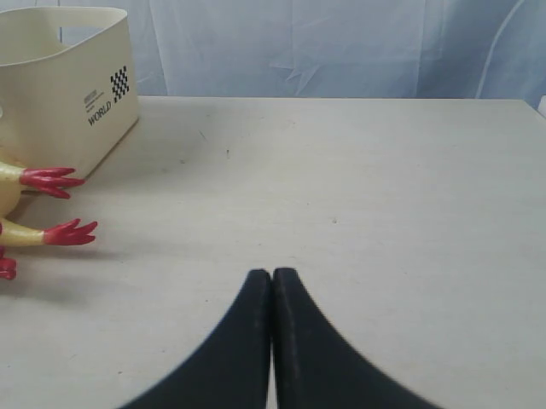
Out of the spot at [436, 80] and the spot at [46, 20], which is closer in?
the spot at [46, 20]
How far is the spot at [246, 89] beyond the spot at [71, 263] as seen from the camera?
approx. 42.1 cm
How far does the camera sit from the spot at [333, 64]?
approx. 73.7 cm
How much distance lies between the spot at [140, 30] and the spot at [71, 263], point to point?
approx. 52.2 cm
